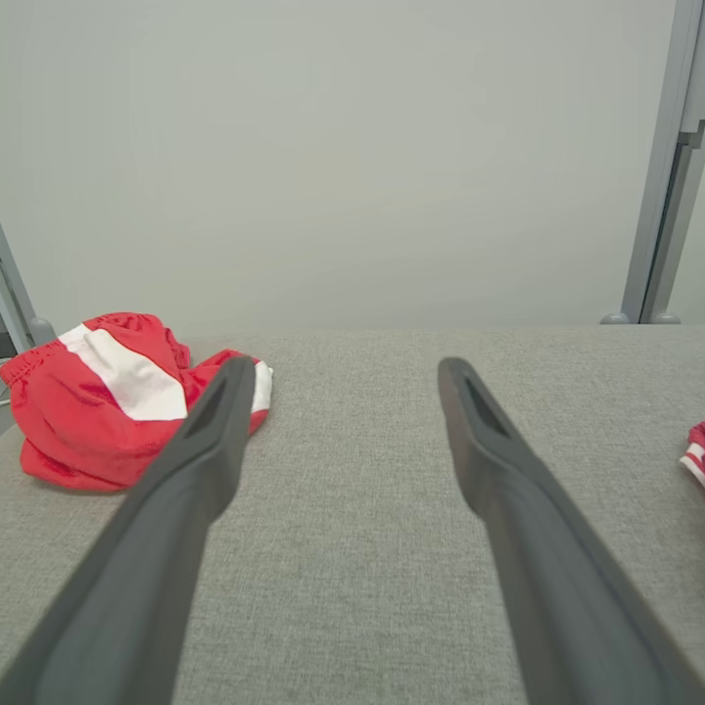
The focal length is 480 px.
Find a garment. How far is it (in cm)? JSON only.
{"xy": [107, 385], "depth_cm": 29.1}
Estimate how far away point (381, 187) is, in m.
0.659
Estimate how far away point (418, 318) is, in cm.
74.7
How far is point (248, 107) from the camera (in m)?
0.630
